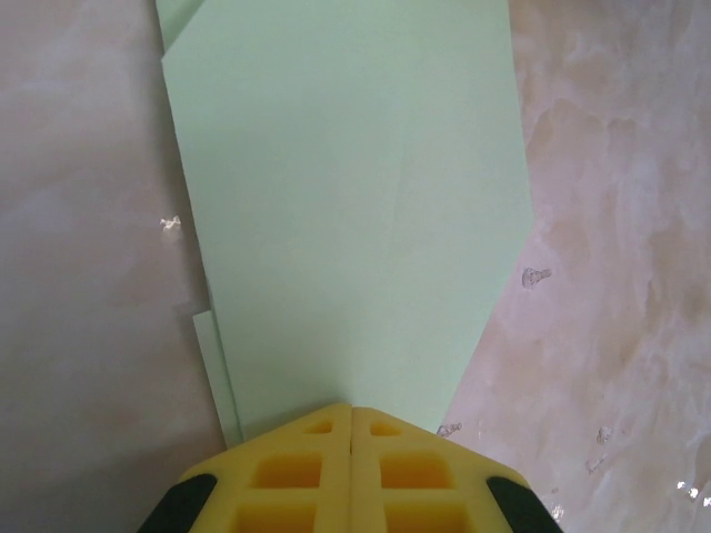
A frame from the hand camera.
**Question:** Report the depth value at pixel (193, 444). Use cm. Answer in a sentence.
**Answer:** I'd estimate 7.9 centimetres.

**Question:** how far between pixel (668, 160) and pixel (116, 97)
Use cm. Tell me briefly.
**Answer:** About 19.5 centimetres.

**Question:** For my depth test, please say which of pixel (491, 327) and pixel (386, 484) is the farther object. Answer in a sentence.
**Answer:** That's pixel (491, 327).

